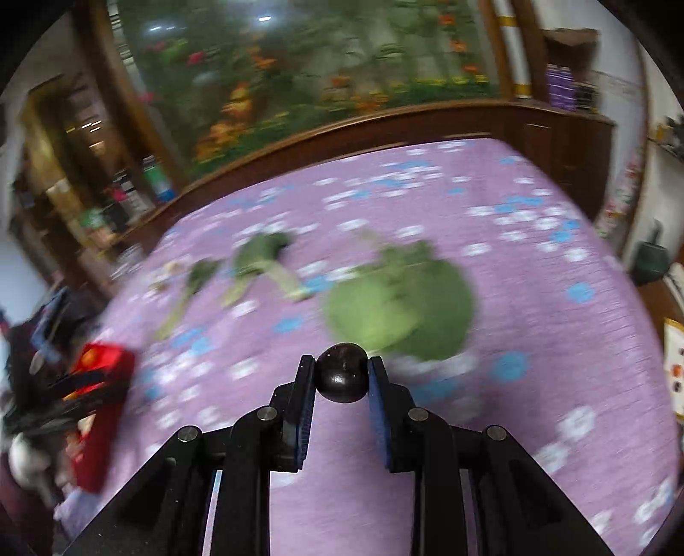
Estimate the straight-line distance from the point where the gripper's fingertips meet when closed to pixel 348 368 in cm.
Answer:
1.5

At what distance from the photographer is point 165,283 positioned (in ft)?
1.365

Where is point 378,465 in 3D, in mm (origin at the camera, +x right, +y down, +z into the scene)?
(26, 111, 143)

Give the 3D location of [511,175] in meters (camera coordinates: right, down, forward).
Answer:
(0.258, -0.177, 0.298)

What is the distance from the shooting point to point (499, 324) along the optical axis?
178 mm

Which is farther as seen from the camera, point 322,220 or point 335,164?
point 335,164

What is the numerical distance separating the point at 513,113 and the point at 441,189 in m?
1.033

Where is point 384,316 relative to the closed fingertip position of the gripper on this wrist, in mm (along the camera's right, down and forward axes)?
(36, -19, 78)

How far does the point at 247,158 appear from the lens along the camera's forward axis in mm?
1113

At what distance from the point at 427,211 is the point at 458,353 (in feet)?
0.652

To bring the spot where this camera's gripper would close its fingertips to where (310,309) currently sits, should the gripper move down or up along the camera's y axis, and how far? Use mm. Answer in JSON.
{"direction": "up", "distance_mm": 22}

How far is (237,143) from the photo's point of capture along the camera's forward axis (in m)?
1.107

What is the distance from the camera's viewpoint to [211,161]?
1.174 metres

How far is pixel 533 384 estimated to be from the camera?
0.450 ft

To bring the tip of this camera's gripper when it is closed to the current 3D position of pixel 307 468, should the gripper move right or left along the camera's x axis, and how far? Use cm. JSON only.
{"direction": "left", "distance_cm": 2.2}

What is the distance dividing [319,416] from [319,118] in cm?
123.5

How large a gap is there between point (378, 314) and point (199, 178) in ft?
4.863

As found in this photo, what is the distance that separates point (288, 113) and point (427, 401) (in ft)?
4.291

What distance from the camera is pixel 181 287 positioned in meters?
0.385

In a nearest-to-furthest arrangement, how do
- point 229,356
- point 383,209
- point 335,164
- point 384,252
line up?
point 229,356
point 384,252
point 383,209
point 335,164

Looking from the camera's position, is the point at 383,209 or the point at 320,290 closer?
the point at 320,290

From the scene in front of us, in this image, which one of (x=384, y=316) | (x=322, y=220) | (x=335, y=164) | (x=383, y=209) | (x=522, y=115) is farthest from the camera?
(x=522, y=115)

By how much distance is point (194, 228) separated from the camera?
55.7 centimetres

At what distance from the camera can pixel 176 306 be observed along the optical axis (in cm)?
35.1

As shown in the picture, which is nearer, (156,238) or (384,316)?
(384,316)

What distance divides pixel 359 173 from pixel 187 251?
37.9cm

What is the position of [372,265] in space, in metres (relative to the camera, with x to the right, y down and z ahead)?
(0.036, -0.030, 0.266)
